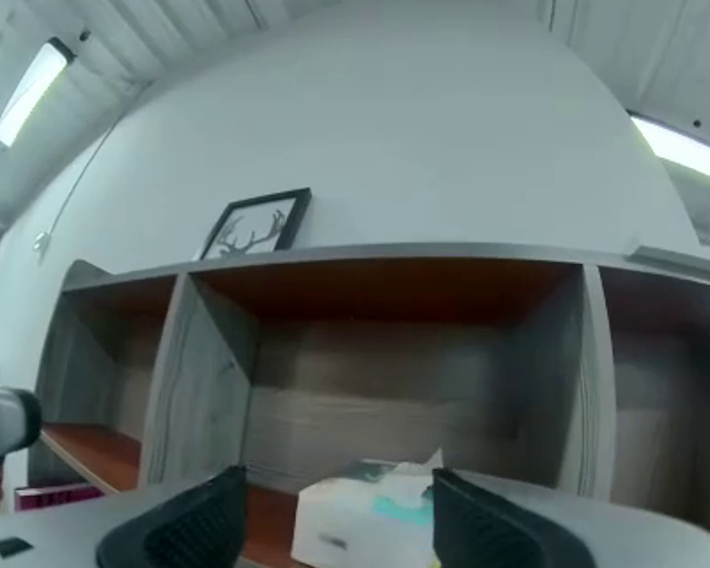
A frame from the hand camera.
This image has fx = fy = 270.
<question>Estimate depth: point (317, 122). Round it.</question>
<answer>20 inches.</answer>
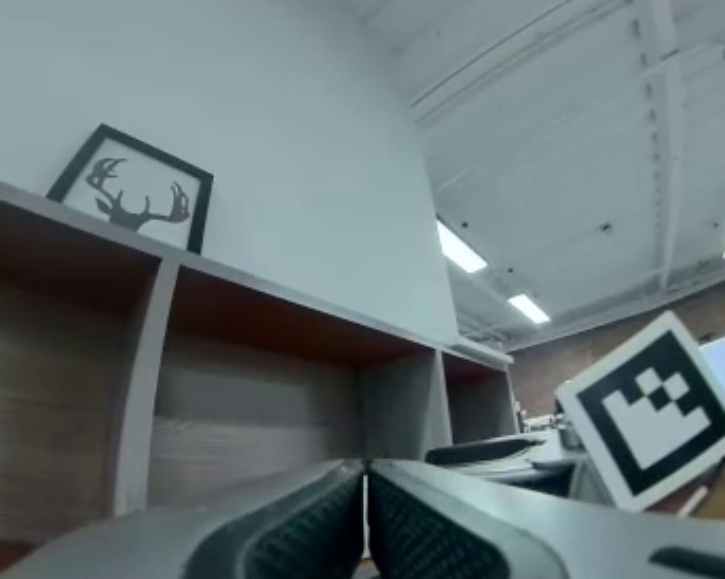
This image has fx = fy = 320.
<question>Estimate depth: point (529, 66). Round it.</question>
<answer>58 inches.</answer>
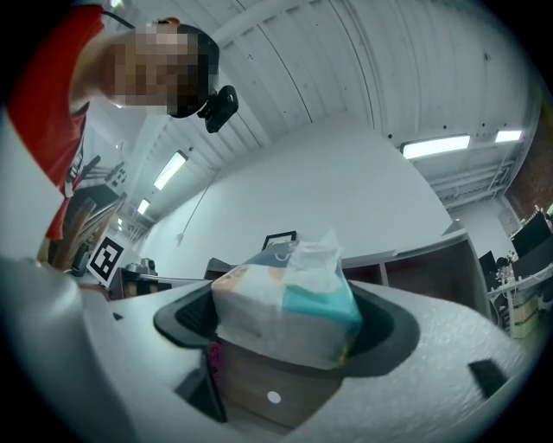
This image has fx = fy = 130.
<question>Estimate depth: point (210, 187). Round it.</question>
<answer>67 inches.</answer>
